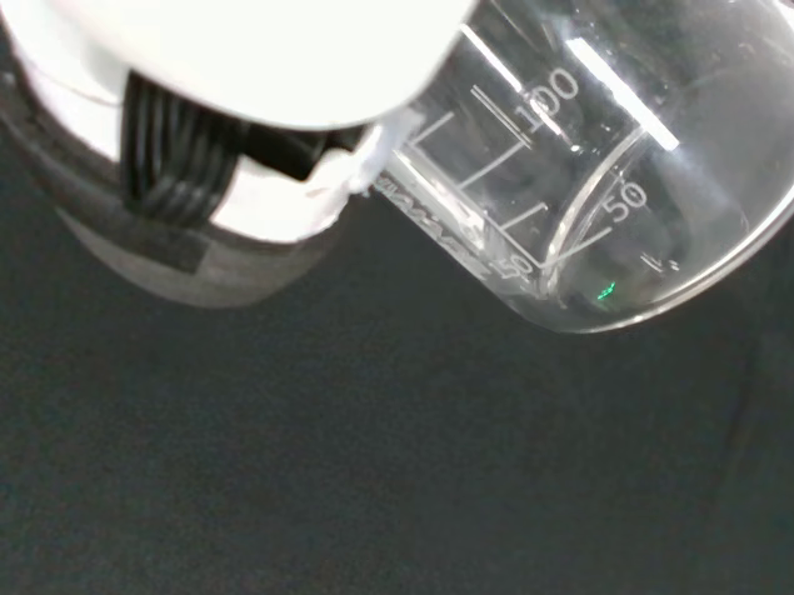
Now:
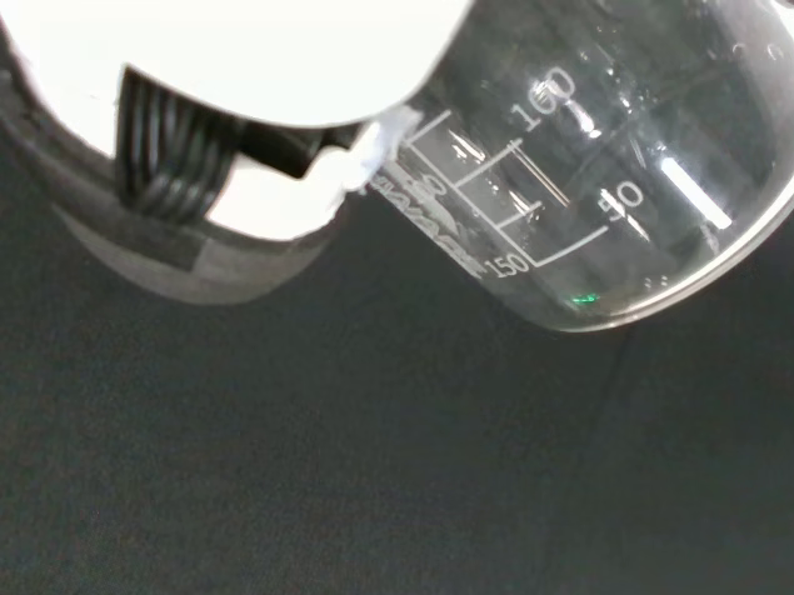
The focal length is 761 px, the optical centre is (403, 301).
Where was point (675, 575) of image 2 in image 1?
out of view
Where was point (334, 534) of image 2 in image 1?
out of view
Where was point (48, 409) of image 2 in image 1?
[89, 497]
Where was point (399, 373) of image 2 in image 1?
[468, 458]
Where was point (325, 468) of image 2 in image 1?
[389, 566]
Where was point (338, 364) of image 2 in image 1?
[398, 448]
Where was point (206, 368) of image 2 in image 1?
[255, 453]
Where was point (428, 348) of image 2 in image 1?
[500, 430]
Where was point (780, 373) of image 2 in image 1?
out of view
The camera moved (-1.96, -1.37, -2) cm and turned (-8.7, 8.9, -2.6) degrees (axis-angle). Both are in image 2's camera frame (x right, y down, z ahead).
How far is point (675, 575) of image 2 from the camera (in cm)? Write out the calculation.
In image 1: out of view, so can't triangulate
Depth by eye ≈ 39.2 cm
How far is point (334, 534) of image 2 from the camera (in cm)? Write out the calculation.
In image 1: out of view, so can't triangulate
Depth by eye ≈ 28.5 cm
